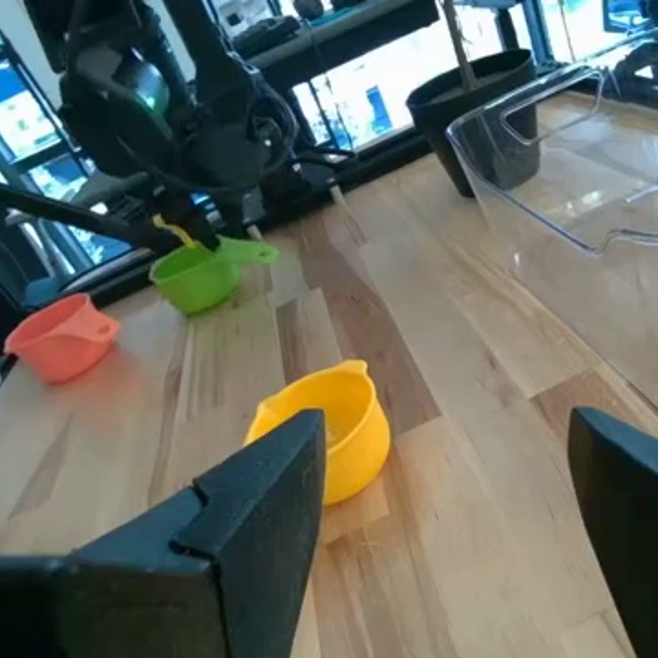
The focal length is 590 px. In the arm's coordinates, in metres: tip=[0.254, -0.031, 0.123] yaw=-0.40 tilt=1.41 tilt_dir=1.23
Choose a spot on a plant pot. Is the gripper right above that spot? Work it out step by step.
Plant pot: pixel (437, 103)
Where the gripper would land: below the image
Gap right in the image ≈ 0.016 m
Gap up in the image ≈ 0.443 m
Image right, in the arm's axes = (cos(yaw), sin(yaw)) = (cos(-0.40), sin(-0.40)) = (0.921, -0.389)
Image up, in the arm's axes = (-sin(yaw), cos(yaw)) = (0.389, 0.921)
Move = gap right × image right + gap up × image up = 0.016 × (0.921, -0.389) + 0.443 × (0.389, 0.921) = (0.187, 0.402) m
Target = tip + move = (0.254, -0.031) + (0.187, 0.402) = (0.441, 0.371) m
Length of the move = √(0.187² + 0.402²) = 0.443 m
Lined up (within 0.02 m)? 0.443 ≥ 0.02, so no
